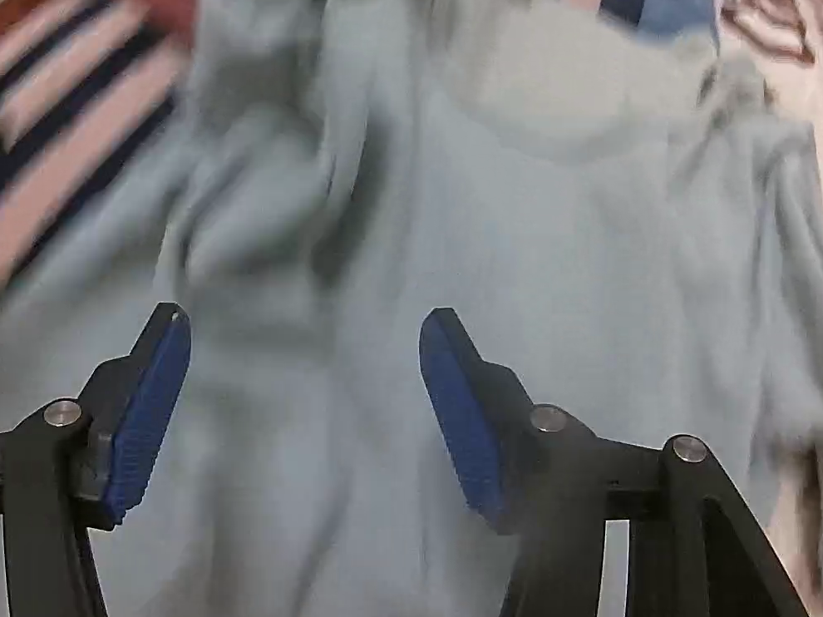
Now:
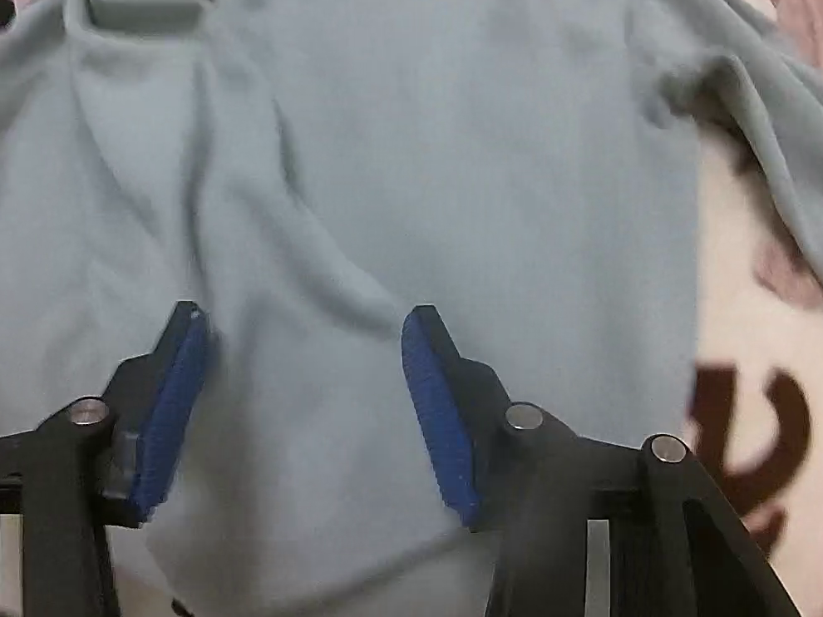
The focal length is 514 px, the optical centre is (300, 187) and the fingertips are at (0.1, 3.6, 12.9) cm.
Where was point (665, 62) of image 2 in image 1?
[782, 415]
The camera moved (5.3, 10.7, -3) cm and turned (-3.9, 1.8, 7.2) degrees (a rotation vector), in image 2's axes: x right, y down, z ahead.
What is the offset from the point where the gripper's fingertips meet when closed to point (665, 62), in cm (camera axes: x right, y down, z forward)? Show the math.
In image 1: (782, 415)
Lens distortion: too large to triangulate
Depth ≈ 15.6 cm
Right of the camera ≈ 14.0 cm
Down from the camera ≈ -4.8 cm
From the fingertips = (right, down, depth) - fingertips = (14.0, -4.8, 15.6) - (0.1, 3.6, 12.9) = (13.9, -8.4, 2.7) cm
Between the fingers? no
